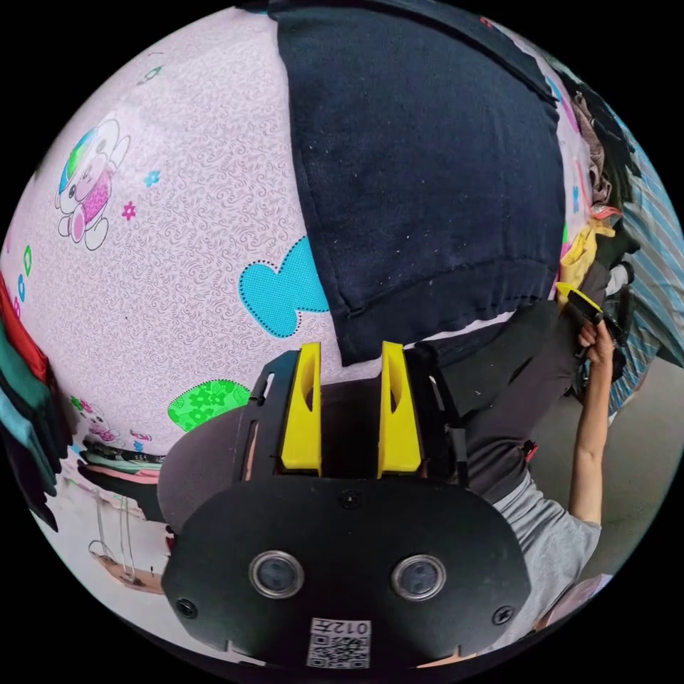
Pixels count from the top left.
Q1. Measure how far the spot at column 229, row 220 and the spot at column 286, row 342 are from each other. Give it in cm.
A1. Approximately 16.5cm.

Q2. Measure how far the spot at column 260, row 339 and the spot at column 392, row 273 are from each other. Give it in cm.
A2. Approximately 18.9cm.

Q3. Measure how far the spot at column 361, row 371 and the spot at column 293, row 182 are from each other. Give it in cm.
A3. Approximately 28.3cm.

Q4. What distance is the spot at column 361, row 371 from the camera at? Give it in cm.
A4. Somewhere near 33.4cm.

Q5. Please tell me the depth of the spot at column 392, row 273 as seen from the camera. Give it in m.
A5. Somewhere near 0.234m.

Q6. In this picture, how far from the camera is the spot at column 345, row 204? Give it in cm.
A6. 17.7cm, roughly.

